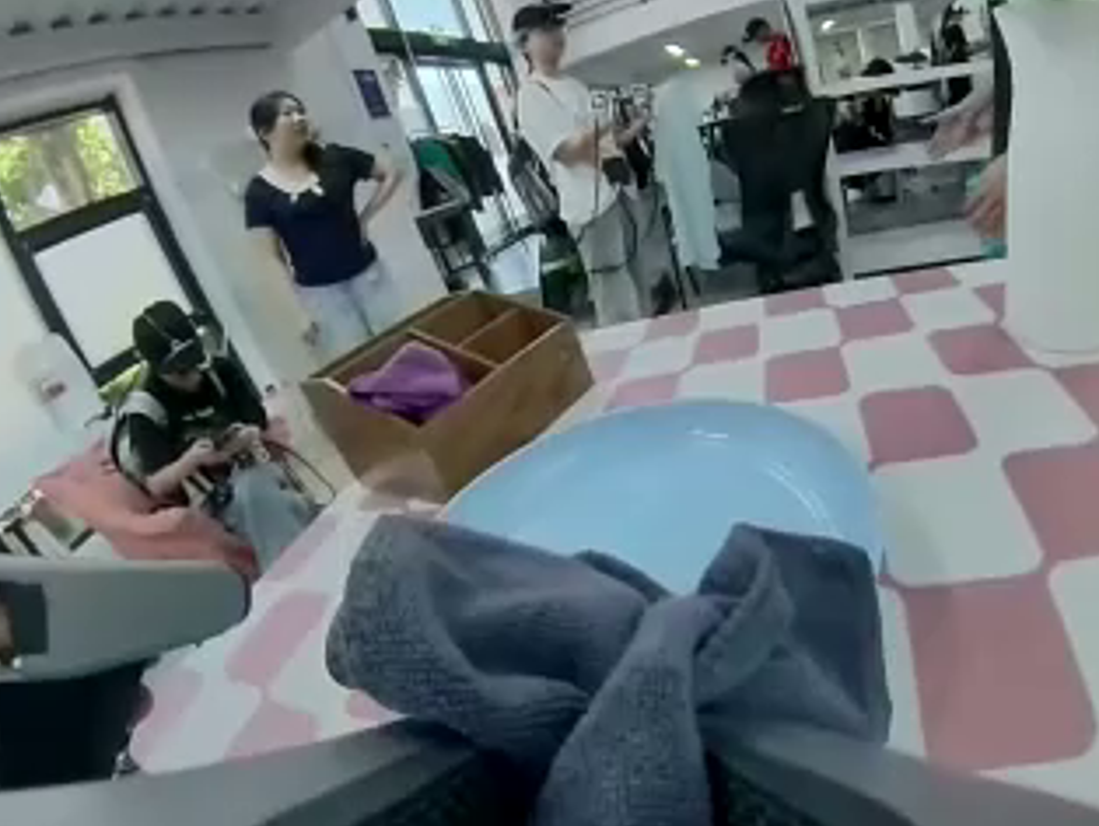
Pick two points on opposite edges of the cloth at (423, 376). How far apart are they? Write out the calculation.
Real span ≈ 6.7 cm
Endpoints: (379, 409), (450, 358)
Apparent span = √((450 − 379)² + (409 − 358)²) = 87 px
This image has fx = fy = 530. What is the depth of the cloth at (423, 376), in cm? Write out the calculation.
Depth = focal length × real span ÷ apparent span = 530 × 6.7 ÷ 87 = 40.8 cm
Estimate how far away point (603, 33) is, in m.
5.628
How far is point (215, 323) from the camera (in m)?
2.823
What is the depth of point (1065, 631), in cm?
16.6
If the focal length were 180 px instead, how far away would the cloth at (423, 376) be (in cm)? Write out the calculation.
Depth = focal length × real span ÷ apparent span = 180 × 6.7 ÷ 87 = 13.9 cm
